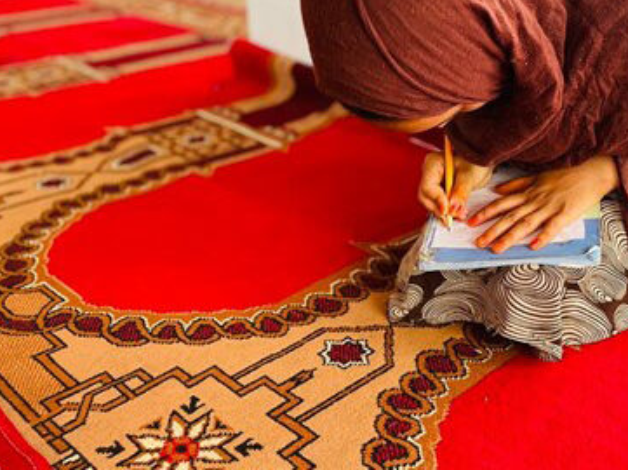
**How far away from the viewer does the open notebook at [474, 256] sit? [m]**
Around 1.35 metres

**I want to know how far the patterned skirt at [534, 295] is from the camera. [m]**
Around 1.36 metres

